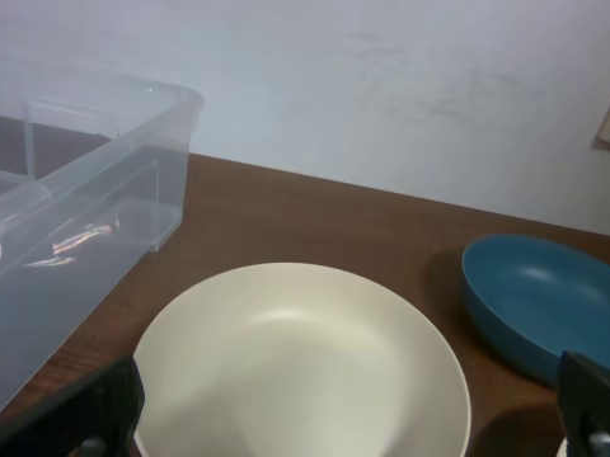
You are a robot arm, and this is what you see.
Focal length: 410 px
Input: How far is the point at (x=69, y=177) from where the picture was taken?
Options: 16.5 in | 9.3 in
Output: 9.3 in
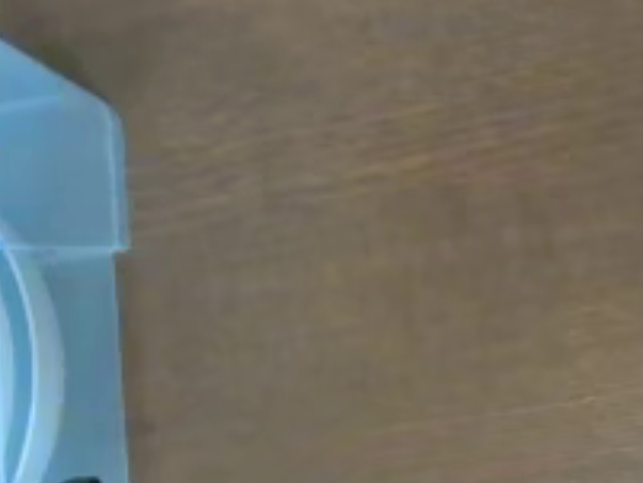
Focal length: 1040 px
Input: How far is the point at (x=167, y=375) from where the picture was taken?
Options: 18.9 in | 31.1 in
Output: 18.9 in
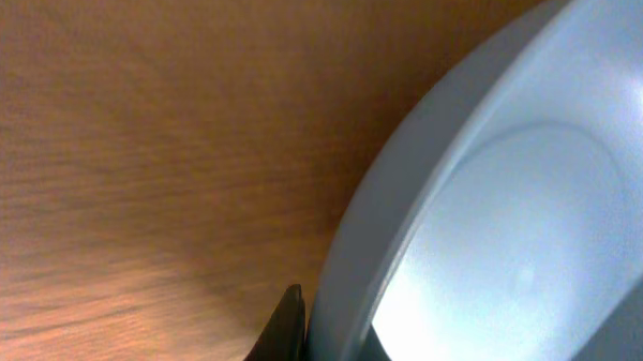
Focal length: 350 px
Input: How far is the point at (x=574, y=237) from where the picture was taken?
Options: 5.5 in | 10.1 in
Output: 5.5 in
